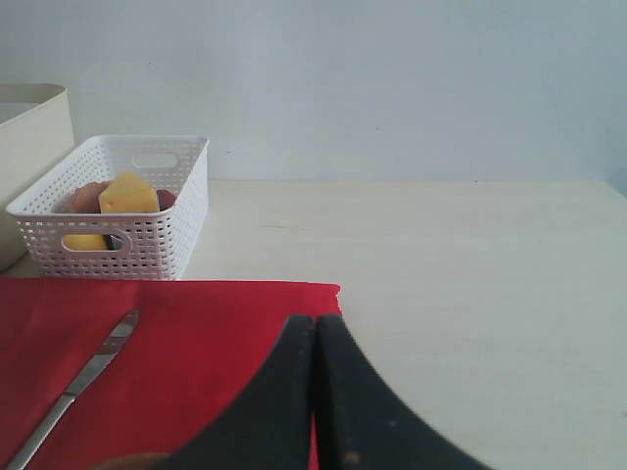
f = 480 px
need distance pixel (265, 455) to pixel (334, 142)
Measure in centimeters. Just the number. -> 63.3
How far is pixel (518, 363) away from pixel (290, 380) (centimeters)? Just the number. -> 36.5
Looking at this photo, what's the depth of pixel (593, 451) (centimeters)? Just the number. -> 32.4
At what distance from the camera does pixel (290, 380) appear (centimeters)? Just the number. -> 8.5
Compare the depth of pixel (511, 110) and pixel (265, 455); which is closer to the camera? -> pixel (265, 455)
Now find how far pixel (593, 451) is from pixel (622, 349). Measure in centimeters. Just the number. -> 12.2
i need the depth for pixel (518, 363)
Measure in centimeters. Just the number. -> 39.4
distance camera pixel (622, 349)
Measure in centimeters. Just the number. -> 41.0
